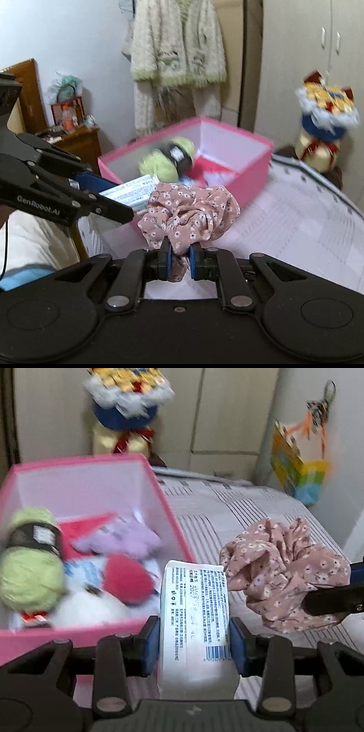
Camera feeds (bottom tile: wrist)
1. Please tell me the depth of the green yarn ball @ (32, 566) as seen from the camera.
The depth is 268 mm.
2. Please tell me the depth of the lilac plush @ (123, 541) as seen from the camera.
The depth is 355 mm.
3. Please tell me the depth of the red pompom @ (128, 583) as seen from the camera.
The depth is 306 mm.
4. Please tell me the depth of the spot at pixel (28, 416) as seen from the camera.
The depth is 845 mm.
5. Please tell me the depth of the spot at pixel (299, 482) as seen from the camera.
The depth is 869 mm.
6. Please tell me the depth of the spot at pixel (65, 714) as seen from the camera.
The depth is 52 mm.
